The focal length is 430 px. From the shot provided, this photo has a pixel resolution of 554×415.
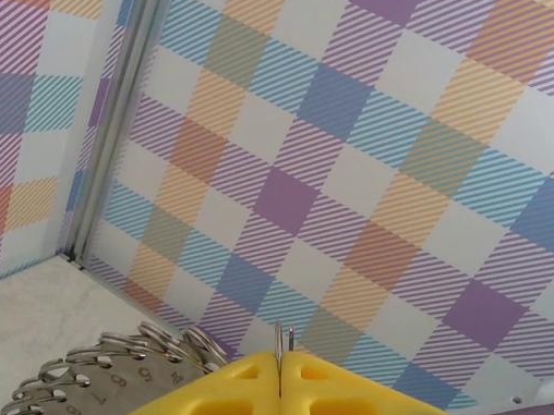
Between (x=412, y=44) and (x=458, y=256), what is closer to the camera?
(x=412, y=44)

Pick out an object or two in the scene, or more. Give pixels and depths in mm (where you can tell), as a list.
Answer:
- checked wall (393, 136): 626 mm
- keyring (76, 392)

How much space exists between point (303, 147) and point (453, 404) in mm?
487

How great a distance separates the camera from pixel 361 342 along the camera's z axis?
72.2 cm

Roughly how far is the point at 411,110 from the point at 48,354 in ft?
2.067

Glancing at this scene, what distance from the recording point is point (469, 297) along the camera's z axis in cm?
64.6

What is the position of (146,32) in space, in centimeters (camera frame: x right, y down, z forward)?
(-21.1, -28.4, 69.3)

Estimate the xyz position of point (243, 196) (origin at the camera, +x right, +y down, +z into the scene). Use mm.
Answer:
(-57, -18, 731)

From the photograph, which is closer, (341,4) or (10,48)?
(10,48)

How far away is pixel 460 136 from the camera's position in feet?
1.955

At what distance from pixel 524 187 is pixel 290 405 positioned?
0.620 m

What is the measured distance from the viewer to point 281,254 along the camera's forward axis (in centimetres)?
73.3

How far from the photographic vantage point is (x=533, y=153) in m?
0.571

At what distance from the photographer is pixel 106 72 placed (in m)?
0.703

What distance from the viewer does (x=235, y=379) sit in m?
0.077

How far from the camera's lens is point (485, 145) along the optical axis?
1.929 ft

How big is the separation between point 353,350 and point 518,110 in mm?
450

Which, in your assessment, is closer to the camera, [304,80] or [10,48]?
[10,48]
